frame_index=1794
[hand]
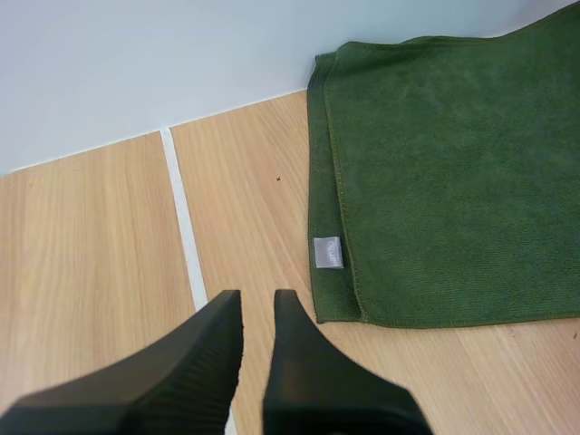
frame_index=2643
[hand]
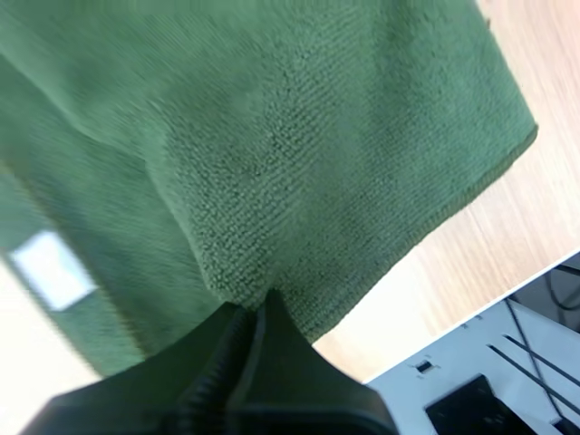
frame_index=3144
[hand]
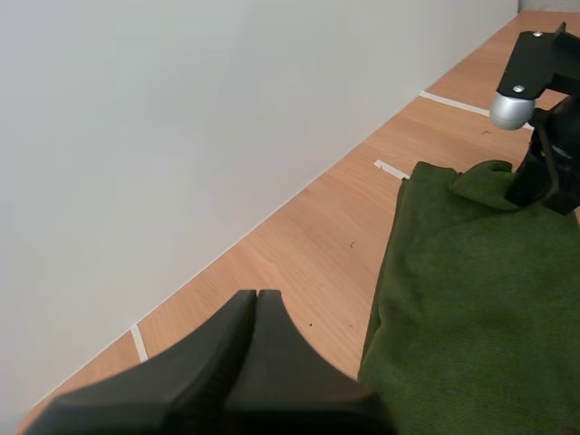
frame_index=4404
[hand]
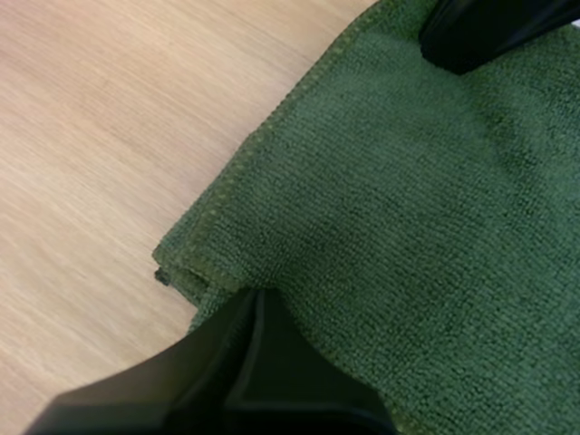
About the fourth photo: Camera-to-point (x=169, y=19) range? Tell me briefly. The image puts point (x=169, y=19) at a depth of 151 mm.
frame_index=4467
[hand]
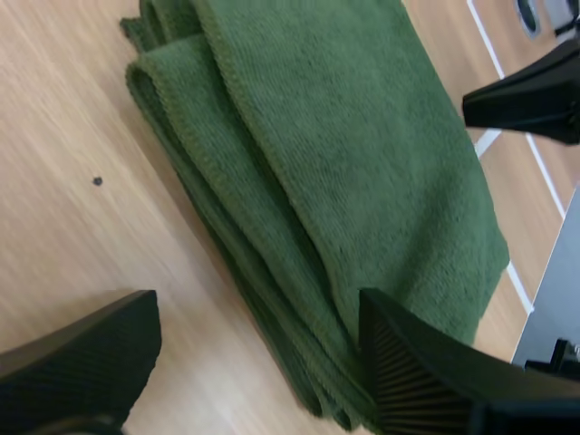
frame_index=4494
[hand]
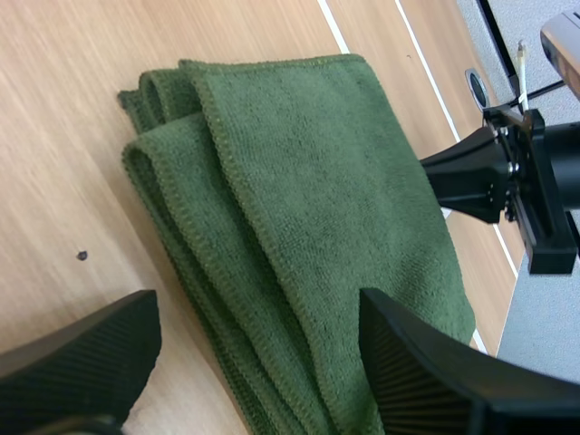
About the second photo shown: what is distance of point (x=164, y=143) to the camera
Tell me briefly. Point (x=164, y=143) appears at a camera distance of 148 mm.
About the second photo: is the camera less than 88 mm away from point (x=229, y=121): no
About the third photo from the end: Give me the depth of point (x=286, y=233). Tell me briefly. The depth of point (x=286, y=233) is 120 mm.
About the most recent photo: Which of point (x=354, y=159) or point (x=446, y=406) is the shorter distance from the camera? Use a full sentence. From the camera's viewpoint, the closer of point (x=354, y=159) and point (x=446, y=406) is point (x=446, y=406).
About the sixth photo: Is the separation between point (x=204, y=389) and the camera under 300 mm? yes
